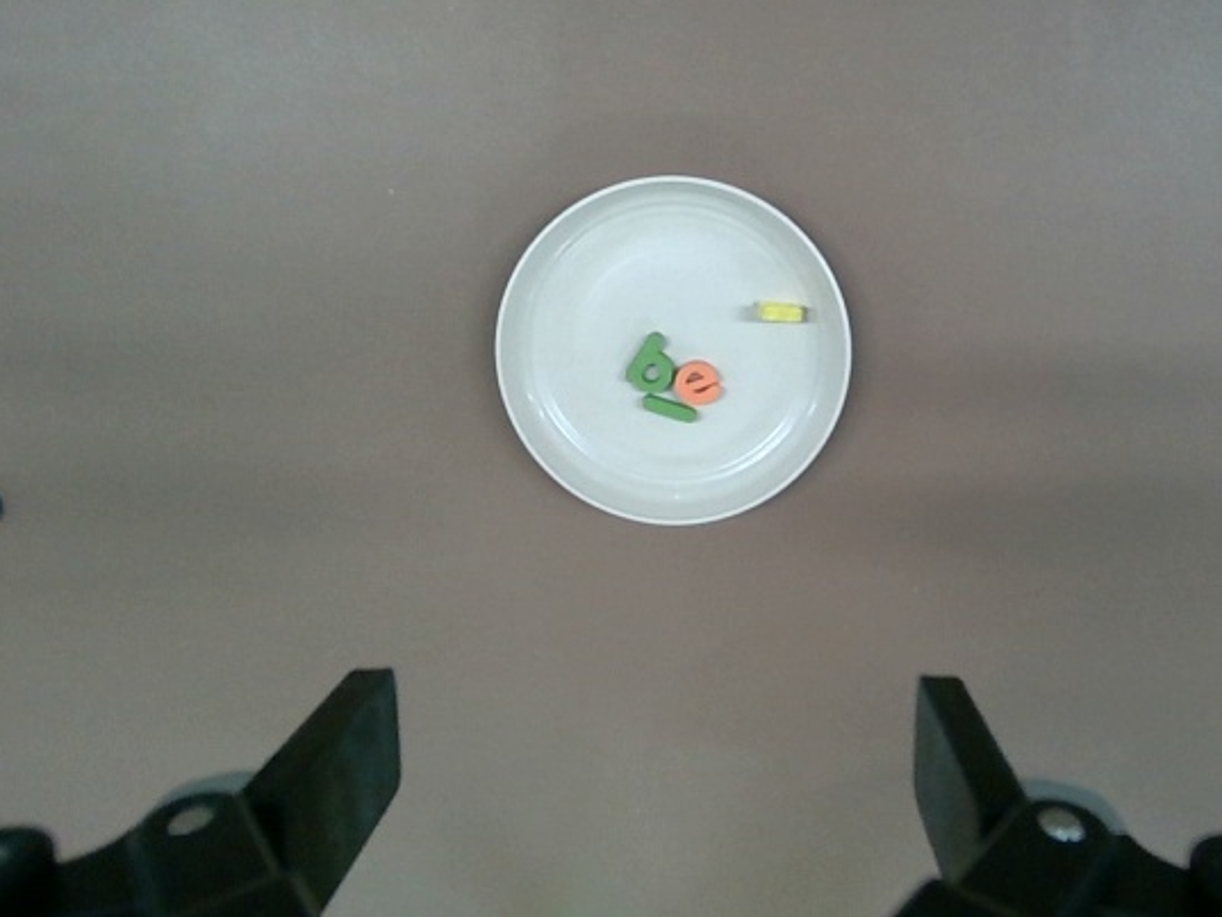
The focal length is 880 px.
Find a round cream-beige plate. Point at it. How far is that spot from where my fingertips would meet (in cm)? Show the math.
Where the fingertips would meet: at (664, 695), depth ≈ 16.4 cm
Round cream-beige plate: at (585, 422), depth ≈ 51.6 cm
Forward = object depth − fingertip depth = 51.6 − 16.4 = 35.2 cm
Right of the fingertips ≈ -6.9 cm
Down from the fingertips ≈ -3.2 cm
Total distance = √(forward² + right² + down²) = √(35.2² + (-6.9)² + (-3.2)²) = 36.0 cm
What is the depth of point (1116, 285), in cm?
50.6
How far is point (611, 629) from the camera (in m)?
0.55
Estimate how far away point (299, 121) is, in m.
0.48
